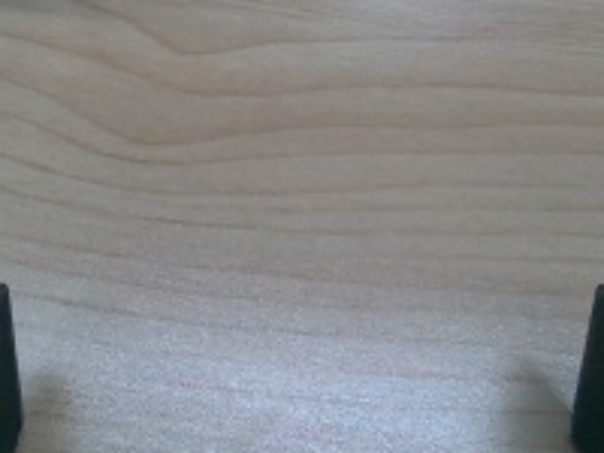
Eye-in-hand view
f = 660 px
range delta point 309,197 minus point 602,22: -3.0 centimeters
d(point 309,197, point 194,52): 4.3 centimeters
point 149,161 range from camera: 12.5 centimeters
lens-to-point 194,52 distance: 14.1 centimeters
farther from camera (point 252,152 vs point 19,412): point 252,152
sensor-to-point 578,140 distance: 13.6 centimeters
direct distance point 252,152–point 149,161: 2.0 centimeters
